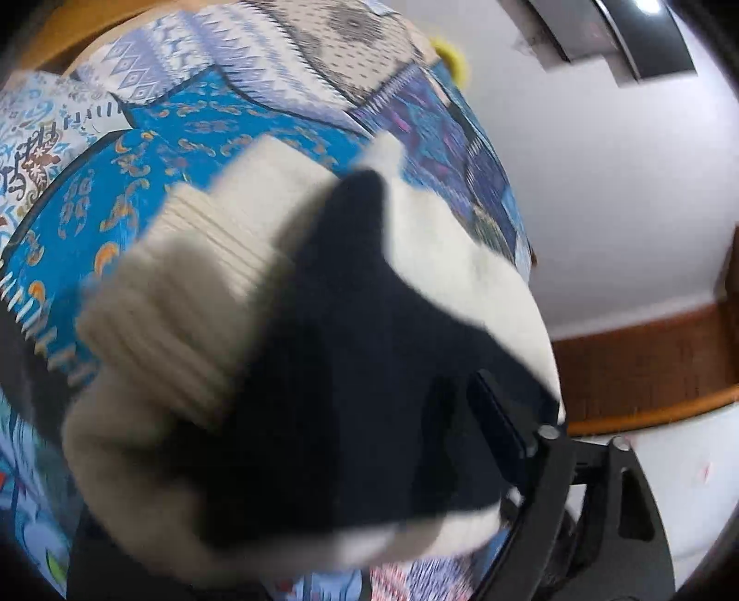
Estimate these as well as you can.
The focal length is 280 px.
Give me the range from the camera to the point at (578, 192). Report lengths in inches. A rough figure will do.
45 in
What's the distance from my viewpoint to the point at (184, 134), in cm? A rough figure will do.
15 cm
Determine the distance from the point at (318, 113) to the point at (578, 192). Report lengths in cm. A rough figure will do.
153 cm
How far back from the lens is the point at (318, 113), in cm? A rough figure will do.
22 cm
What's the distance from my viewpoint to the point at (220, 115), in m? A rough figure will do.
0.17 m
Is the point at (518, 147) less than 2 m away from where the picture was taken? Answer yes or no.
Yes
